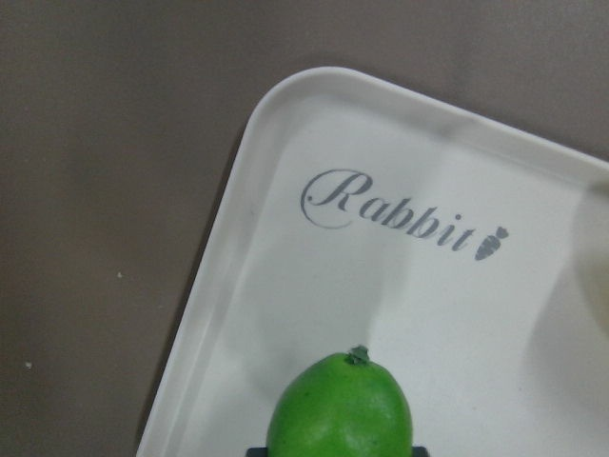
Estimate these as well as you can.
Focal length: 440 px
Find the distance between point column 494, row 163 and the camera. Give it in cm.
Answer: 18.6 cm.
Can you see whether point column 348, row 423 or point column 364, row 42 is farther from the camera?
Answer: Point column 364, row 42.
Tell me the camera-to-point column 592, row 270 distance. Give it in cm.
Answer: 19.0 cm.
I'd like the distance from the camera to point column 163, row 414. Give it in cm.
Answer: 19.8 cm.
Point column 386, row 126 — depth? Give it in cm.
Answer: 18.7 cm.
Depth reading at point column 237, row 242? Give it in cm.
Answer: 19.3 cm.
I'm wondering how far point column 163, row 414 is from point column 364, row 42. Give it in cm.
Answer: 18.4 cm.
